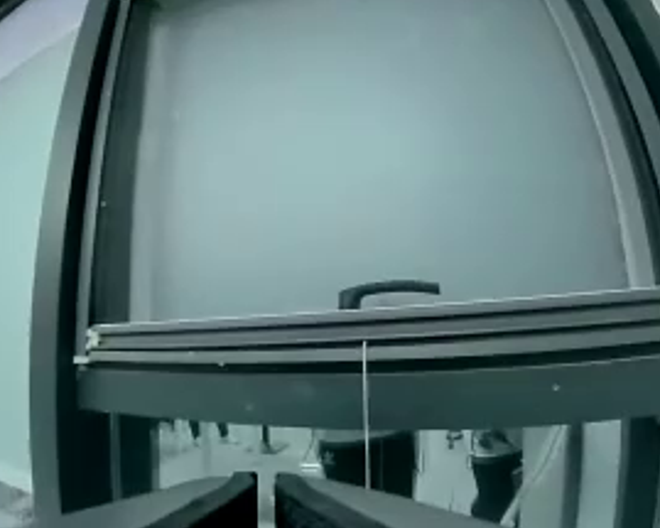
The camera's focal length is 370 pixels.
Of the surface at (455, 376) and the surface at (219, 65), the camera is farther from the surface at (219, 65).
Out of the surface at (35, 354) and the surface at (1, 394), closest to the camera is the surface at (35, 354).
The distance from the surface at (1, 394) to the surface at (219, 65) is 84 cm.
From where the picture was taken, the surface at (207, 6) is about 69 cm away.
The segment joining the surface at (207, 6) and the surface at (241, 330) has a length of 71 cm.
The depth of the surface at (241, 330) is 45 cm.
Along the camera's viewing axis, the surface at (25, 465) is 53 cm out.
